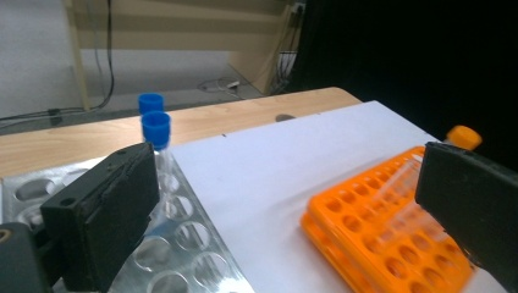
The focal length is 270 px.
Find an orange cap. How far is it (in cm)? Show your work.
Pixel: (463, 137)
Edge pixels: (454, 127), (474, 147)
Apparent size = sqrt((474 - 454)^2 + (147 - 127)^2) = 28 px
True size: about 2.4 cm
Depth = focal length * true size / apparent size = 270 * 2.4 / 28 = 23.1 cm
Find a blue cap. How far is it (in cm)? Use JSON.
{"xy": [155, 120], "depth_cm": 15.3}
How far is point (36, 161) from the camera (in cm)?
28.6
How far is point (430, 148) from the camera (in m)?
0.085
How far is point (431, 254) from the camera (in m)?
0.222
